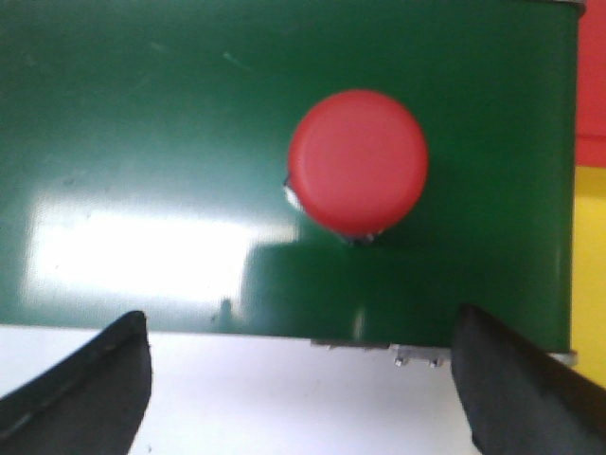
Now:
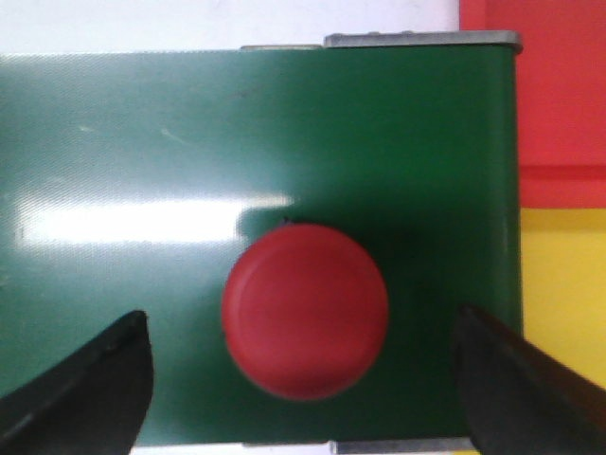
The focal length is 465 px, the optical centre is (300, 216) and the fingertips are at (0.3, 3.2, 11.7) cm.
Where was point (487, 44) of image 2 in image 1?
[556, 2]
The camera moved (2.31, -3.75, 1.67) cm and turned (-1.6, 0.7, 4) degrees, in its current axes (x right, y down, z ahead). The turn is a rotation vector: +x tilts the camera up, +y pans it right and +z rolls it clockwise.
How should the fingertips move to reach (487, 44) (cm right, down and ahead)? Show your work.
In image 1: (556, 2)
Lens distortion: small
With the camera's turn undone = (556, 2) rotated by (1.6, -0.7, -4) degrees = (536, -30)
Parallax in y = -30 - 44 = -74 px
Pixels from centre = -30 - 216 = -246 px
Depth = (focal length * move down - pixels from centre * move ahead) / parallax = (465 * (-3.75) - (-246) * 1.67) / (-74) = (-1743.75 - (-410.82)) / (-74) = -1332.93 / (-74) = 18.0 cm
Right of the camera = (x - centre x) * depth / focal length = (487 - 300) * 18.0 / 465 = 7.2 cm
Down from the camera = (y - centre y) * depth / focal length = (44 - 216) * 18.0 / 465 = -6.7 cm
Offset = (right, down, depth) - fingertips = (7.2, -6.7, 18.0) - (0.3, 3.2, 11.7) = (6.9, -9.9, 6.3) cm
Is that point where the fingertips would close? no
